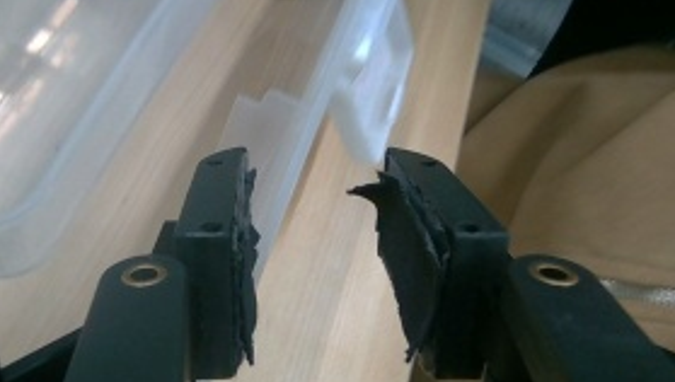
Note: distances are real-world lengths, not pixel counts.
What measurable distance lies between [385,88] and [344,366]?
0.119 metres

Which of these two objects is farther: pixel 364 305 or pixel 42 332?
pixel 364 305

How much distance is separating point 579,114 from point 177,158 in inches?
8.65

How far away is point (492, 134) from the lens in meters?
0.333

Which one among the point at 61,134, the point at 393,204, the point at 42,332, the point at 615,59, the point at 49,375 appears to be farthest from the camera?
the point at 615,59

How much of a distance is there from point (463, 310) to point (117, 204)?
0.170 m

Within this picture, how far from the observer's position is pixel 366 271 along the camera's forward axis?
0.812 feet

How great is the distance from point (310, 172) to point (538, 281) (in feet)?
0.617

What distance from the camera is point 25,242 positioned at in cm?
19.1

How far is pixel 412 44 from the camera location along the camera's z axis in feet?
1.055

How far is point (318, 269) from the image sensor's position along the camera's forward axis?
23.9 cm

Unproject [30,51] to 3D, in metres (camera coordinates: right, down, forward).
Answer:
(-0.140, -0.064, 0.224)

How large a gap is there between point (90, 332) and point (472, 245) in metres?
0.055

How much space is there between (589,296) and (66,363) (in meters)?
0.070

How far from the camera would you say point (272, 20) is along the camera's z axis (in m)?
0.287

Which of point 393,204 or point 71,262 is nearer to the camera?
point 393,204

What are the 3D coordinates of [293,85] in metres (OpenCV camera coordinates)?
(-0.023, -0.055, 0.274)

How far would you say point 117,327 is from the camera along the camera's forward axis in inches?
2.40

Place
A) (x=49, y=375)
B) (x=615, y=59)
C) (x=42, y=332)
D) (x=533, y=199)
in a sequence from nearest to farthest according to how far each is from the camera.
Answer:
(x=49, y=375), (x=42, y=332), (x=533, y=199), (x=615, y=59)

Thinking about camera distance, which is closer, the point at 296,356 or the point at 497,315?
the point at 497,315

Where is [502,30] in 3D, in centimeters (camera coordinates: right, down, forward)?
(44.1, -43.7, 148.9)

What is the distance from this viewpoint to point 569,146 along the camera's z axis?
0.932ft

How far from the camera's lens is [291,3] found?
29.8 centimetres
